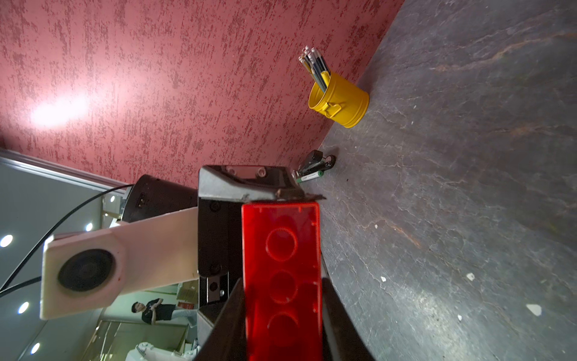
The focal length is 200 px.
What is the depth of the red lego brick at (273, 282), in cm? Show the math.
Real size ≈ 3.0 cm
Endpoints: (244, 283), (320, 281)
Size in the image = √((320 - 244)² + (283 - 281)²) = 76 px
Depth = focal length × real size / size in the image = 200 × 3.0 / 76 = 7.9 cm
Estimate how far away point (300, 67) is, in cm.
58.2
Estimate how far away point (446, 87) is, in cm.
31.9
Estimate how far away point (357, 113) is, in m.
0.481
